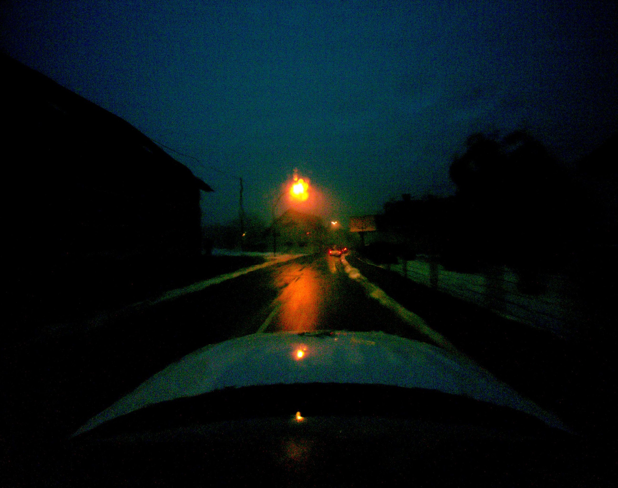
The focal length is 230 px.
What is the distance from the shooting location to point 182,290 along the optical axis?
7.61 meters

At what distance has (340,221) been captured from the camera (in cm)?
2552

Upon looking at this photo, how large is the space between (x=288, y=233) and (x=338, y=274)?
40.9 metres

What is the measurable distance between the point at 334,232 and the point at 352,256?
3.24 metres

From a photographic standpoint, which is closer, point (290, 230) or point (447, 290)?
point (447, 290)

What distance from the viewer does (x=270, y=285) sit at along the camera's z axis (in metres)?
8.90

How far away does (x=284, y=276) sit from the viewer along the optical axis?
438 inches

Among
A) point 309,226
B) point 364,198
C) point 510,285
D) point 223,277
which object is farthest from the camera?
point 309,226

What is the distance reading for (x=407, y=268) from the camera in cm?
951

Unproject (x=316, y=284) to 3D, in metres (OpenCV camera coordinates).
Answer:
(0.13, 1.60, 8.90)

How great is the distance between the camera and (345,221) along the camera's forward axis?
25.4m

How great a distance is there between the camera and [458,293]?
610 cm

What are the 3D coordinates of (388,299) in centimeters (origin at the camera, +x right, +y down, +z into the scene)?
(198, 147, 606)

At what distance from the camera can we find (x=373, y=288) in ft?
24.2

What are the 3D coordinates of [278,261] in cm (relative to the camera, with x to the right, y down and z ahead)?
(-315, 175, 2112)

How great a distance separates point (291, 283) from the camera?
29.8 ft

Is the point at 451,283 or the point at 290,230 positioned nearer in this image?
the point at 451,283

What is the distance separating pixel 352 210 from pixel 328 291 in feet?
61.8

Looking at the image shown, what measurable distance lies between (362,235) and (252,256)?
12.3m

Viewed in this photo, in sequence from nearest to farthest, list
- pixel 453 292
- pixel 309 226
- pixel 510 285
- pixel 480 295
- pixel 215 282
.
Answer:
1. pixel 480 295
2. pixel 453 292
3. pixel 510 285
4. pixel 215 282
5. pixel 309 226

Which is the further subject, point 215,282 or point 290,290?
point 215,282

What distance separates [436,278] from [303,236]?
44.5 m

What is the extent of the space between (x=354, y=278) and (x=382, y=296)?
13.4 feet
